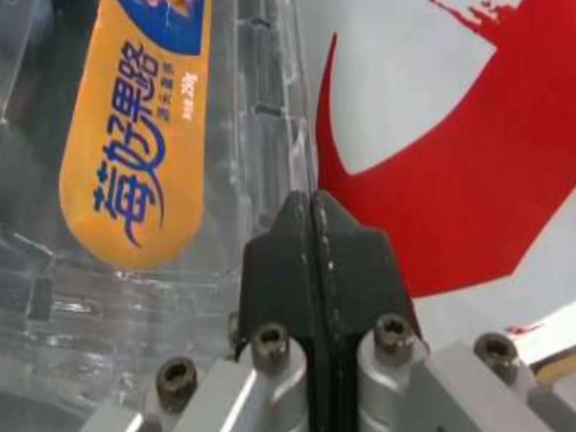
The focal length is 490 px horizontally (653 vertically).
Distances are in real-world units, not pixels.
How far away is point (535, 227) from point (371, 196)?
0.07 meters

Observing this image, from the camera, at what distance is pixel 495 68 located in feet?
0.60

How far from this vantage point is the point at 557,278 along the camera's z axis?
17.6cm

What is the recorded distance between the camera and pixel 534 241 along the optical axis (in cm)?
18.0

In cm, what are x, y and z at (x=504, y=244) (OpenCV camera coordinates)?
(8.2, 0.8, 18.6)

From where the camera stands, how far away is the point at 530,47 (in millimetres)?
174

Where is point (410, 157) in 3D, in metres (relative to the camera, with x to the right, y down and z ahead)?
(0.052, -0.019, 0.206)

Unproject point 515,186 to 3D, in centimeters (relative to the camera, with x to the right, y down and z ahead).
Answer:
(8.4, -0.9, 18.2)

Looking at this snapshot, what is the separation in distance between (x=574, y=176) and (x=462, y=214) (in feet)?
0.13

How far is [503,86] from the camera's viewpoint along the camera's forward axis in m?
0.18

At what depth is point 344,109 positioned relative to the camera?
226 mm

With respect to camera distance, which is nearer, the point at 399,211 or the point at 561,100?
the point at 561,100

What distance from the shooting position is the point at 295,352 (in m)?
0.10

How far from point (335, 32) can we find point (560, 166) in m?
0.11

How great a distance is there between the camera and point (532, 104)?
176 mm

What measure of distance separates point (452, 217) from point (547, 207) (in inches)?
1.34

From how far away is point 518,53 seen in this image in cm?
17.7

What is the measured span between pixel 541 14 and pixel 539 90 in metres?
0.02
